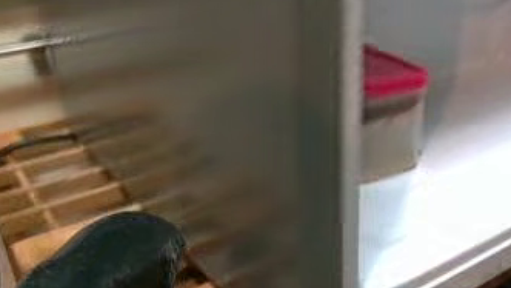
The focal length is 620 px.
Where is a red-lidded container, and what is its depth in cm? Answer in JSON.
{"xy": [396, 83], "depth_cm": 42.0}
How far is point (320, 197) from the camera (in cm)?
26.5
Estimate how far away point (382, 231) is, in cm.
37.7
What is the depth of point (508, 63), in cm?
59.5
